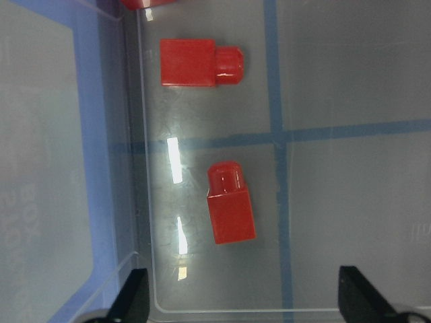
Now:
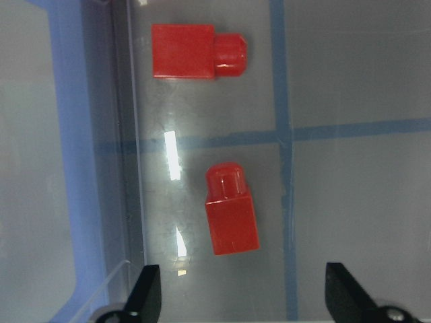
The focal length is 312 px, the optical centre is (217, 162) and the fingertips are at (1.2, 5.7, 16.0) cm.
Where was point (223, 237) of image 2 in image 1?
[223, 227]
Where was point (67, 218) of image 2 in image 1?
[86, 208]
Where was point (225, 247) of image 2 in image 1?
[225, 236]
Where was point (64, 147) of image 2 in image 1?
[84, 146]
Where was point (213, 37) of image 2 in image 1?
[213, 50]
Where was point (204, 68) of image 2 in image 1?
[206, 77]
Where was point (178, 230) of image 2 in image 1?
[182, 223]
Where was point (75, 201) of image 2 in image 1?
[92, 194]
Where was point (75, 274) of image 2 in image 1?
[92, 259]
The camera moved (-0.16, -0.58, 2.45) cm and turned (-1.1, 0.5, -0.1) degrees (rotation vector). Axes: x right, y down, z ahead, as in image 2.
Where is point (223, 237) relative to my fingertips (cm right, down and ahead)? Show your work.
In image 1: (223, 227)
Lens distortion: small
Corrected for the turn = (223, 227) rotated by (1.1, -0.5, 0.1) degrees = (220, 221)
Disparity in y = 221 − 237 = -16 px
Pixels from centre = 221 − 162 = 59 px
Depth = (focal length × move down − pixels from centre × move ahead) / disparity = (312 × (-0.58) − 59 × 2.45) / (-16) = (-180.96 − 144.55) / (-16) = -325.51 / (-16) = 20.3 cm
Right of the camera = (x − centre x) × depth / focal length = (223 − 217) × 20.3 / 312 = 0.4 cm
Down from the camera = (y − centre y) × depth / focal length = (237 − 162) × 20.3 / 312 = 4.9 cm
From the fingertips = (right, down, depth) − fingertips = (0.4, 4.9, 20.3) − (1.2, 5.7, 16.0) = (-0.8, -0.8, 4.3) cm
Is that point where the fingertips would close? no
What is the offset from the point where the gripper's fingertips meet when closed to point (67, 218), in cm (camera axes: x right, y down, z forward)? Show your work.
In image 1: (86, 208)
Lens distortion: small
Corrected for the turn = (86, 208) rotated by (1.1, -0.5, 0.1) degrees = (83, 202)
Disparity in x = 83 − 67 = 16 px
Pixels from centre = 83 − 217 = -134 px
Depth = (focal length × move right − pixels from centre × move ahead) / disparity = (312 × (-0.16) − (-134) × 2.45) / 16 = (-49.92 − (-328.3)) / 16 = 278.38 / 16 = 17.4 cm
Right of the camera = (x − centre x) × depth / focal length = (67 − 217) × 17.4 / 312 = -8.4 cm
Down from the camera = (y − centre y) × depth / focal length = (218 − 162) × 17.4 / 312 = 3.1 cm
From the fingertips = (right, down, depth) − fingertips = (-8.4, 3.1, 17.4) − (1.2, 5.7, 16.0) = (-9.6, -2.6, 1.4) cm
Is that point where the fingertips would close? no
